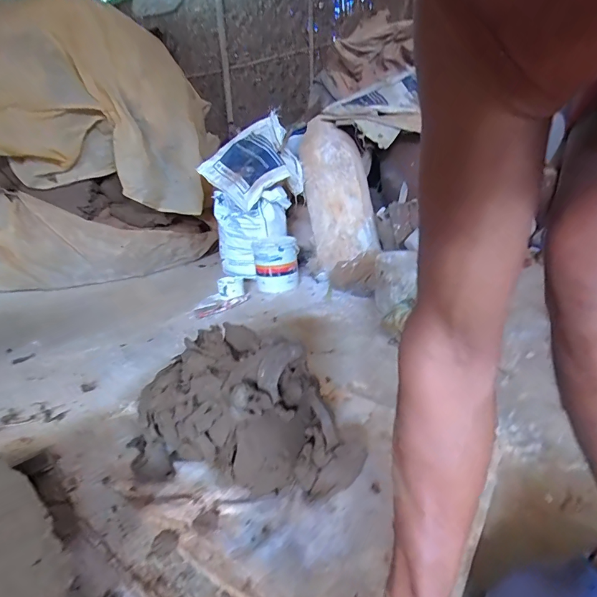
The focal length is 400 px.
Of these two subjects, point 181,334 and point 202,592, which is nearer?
point 202,592

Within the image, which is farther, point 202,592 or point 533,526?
point 533,526

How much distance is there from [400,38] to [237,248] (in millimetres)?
1318

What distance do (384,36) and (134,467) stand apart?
84.87 inches

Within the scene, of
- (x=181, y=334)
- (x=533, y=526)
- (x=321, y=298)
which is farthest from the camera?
(x=321, y=298)

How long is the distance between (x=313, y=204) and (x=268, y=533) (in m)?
1.313

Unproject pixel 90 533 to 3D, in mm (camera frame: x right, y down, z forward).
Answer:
(-308, 348, 586)

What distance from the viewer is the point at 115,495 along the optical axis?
0.657 metres

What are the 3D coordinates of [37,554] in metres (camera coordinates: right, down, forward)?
(-0.293, 0.288, 0.444)

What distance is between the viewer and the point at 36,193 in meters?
1.657

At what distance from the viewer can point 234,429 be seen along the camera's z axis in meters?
0.613

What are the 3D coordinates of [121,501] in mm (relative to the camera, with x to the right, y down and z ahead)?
(-289, 332, 645)

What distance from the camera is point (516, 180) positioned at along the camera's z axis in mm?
239

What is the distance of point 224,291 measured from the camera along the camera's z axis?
144.1cm

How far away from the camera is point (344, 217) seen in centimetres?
161.8

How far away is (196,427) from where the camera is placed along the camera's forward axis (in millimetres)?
590

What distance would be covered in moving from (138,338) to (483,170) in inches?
46.29

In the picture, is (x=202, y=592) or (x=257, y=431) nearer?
(x=202, y=592)

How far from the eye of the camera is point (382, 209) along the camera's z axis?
1.670 meters

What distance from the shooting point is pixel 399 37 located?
1.898m

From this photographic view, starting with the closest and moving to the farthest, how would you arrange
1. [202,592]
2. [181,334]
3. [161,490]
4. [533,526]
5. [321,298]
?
[202,592], [533,526], [161,490], [181,334], [321,298]

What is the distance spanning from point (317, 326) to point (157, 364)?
475mm

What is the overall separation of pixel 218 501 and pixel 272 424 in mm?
150
